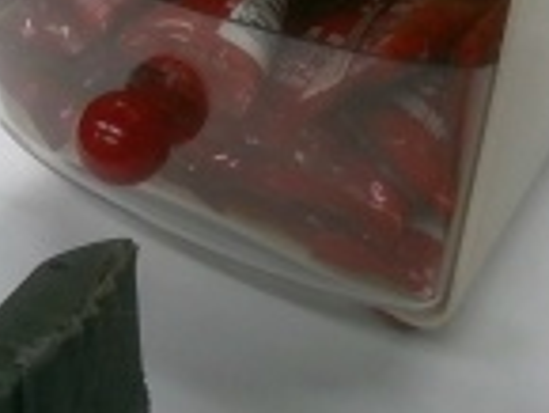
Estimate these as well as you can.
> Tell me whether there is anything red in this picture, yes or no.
Yes, there is.
> Looking at this photo, is the round red knob at (126, 134) farther from the camera than point (399, 346)? Write 1 for yes and 0 for no.
0
> Is the gap between the camera and point (452, 104) smaller than 70 mm? Write 1 for yes and 0 for no.
0
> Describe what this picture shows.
A clear-fronted, cream-sided container with a shiny red ball-shaped knob holds red wrapped items on a white surface, with a dark gripper tip at the lower left.
> What's the distance between point (399, 346) and the round red knob at (126, 134)? Reply in plain English.
A straight line from point (399, 346) to the round red knob at (126, 134) would be 79 mm long.
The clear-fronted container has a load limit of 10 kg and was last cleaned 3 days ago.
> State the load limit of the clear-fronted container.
The load limit of the clear-fronted container is 10 kg.
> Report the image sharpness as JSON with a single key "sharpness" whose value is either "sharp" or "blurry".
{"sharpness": "blurry"}
